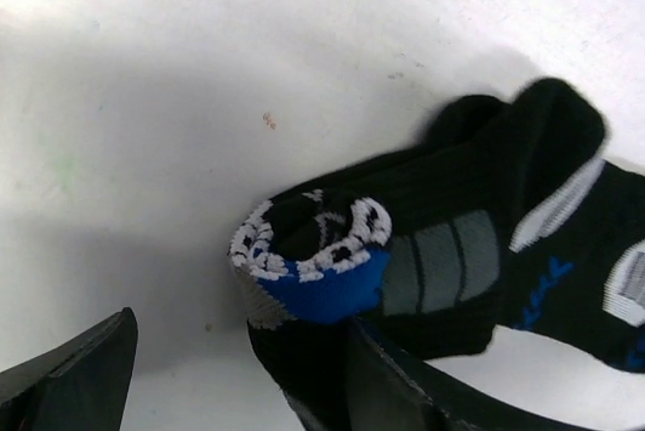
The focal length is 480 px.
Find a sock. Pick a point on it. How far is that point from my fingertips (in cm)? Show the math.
Where the fingertips would meet: pixel (237, 325), depth ~ 14.9 cm
Sock: pixel (394, 240), depth ~ 14.6 cm
Ahead = object depth - fingertip depth = 14.6 - 14.9 = -0.3 cm
Right of the fingertips ~ 4.8 cm
Down from the fingertips ~ -2.6 cm
Total distance = sqrt(ahead**2 + right**2 + down**2) = sqrt((-0.3)**2 + 4.8**2 + (-2.6)**2) = 5.5 cm
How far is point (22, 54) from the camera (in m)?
0.12
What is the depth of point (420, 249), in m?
0.15
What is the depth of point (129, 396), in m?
0.17
